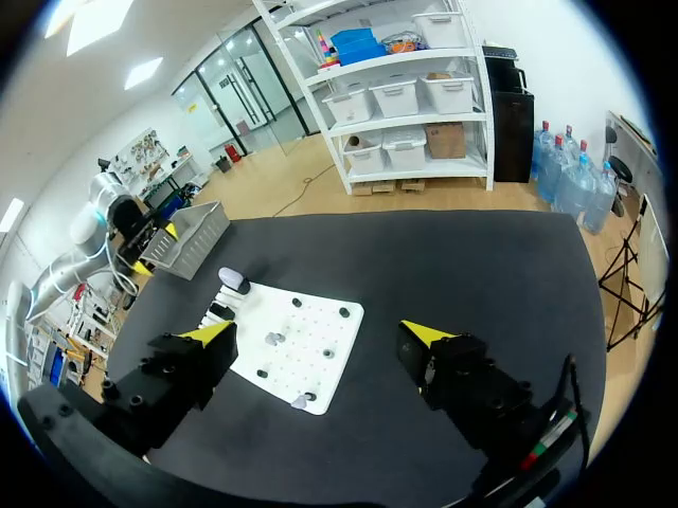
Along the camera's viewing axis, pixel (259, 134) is 382 centimetres out.
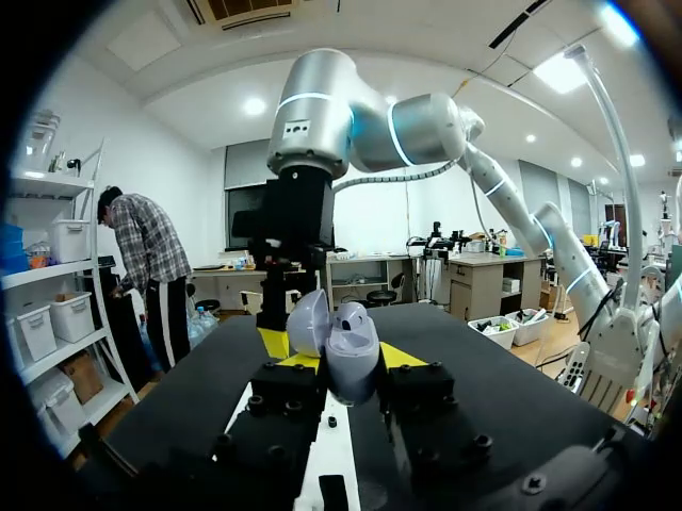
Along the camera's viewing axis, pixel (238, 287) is 283 centimetres out.
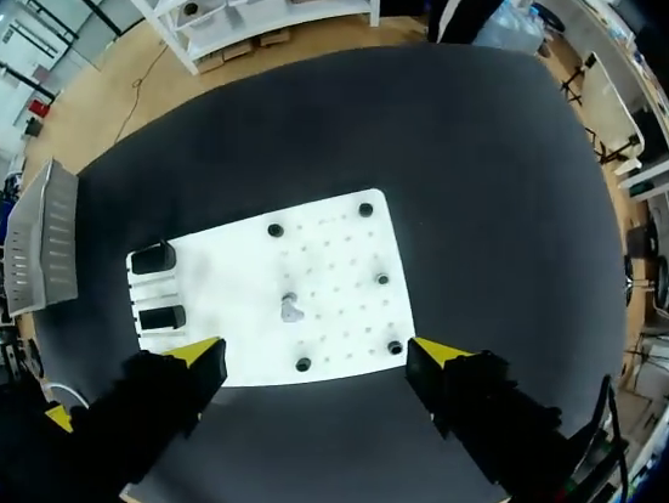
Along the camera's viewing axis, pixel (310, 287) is 22 centimetres out.
